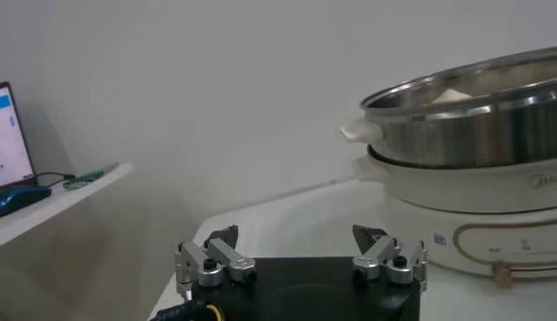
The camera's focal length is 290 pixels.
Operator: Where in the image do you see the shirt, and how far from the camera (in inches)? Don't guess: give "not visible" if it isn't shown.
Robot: not visible
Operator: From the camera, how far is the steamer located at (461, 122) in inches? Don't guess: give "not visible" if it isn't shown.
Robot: 11.1 inches.
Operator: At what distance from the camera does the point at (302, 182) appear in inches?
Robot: 29.6 inches.
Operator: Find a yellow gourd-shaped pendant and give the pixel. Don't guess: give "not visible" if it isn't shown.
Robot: not visible
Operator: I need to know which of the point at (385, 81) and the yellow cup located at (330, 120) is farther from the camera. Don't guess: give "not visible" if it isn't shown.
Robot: not visible
